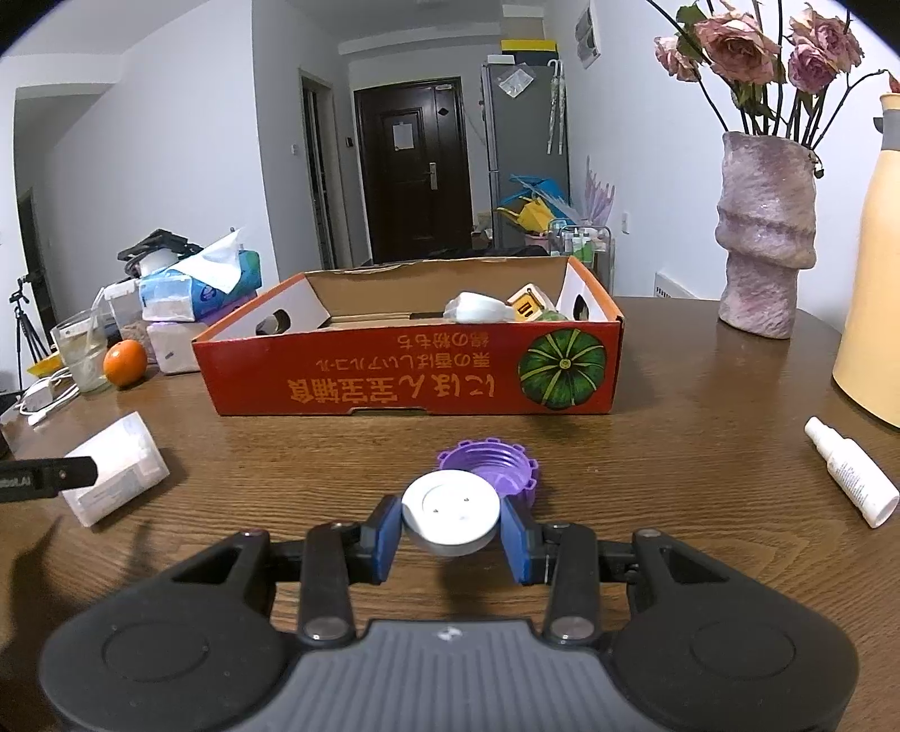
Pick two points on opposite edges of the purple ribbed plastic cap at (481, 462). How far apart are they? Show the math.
True span ≈ 5.5 cm
Edges: (441, 451), (538, 479)
Span in pixels = √((538 − 441)² + (479 − 451)²) = 101 px
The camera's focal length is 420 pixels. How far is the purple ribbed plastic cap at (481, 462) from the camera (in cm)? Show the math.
Depth = focal length × true span ÷ span in pixels = 420 × 5.5 ÷ 101 = 22.9 cm
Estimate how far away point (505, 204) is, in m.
2.552
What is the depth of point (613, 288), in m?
1.869
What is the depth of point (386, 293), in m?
0.492
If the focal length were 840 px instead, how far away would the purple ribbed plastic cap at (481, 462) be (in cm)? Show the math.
Depth = focal length × true span ÷ span in pixels = 840 × 5.5 ÷ 101 = 45.7 cm
